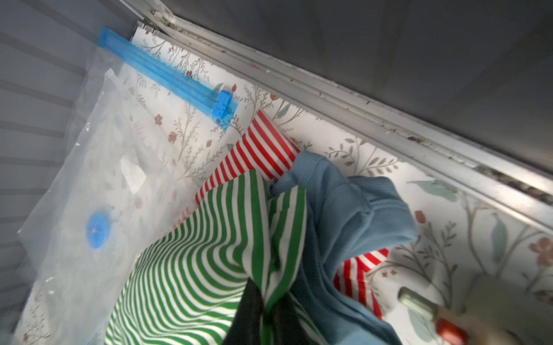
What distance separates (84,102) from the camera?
0.345 m

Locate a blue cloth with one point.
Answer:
(344, 209)

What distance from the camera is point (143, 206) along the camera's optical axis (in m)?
0.278

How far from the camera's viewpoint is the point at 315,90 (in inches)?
9.23

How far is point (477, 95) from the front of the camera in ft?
0.407

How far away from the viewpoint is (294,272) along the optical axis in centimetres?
8.3

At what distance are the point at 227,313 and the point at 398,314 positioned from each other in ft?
0.515

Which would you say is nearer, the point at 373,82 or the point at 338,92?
the point at 373,82

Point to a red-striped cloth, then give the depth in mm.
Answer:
(263, 149), 182 mm

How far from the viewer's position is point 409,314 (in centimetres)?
14.9

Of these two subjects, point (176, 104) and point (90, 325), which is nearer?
point (176, 104)

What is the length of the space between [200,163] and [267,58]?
0.518ft

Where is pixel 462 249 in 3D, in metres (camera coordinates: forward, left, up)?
(0.141, -0.142, -0.055)

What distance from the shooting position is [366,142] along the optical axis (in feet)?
0.563

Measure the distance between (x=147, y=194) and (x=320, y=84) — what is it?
0.889ft

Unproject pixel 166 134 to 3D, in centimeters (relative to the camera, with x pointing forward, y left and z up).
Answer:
(27.2, 14.2, 4.6)

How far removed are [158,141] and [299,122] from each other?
0.205 m

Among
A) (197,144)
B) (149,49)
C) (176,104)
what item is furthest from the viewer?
(149,49)

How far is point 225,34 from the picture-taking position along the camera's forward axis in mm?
287
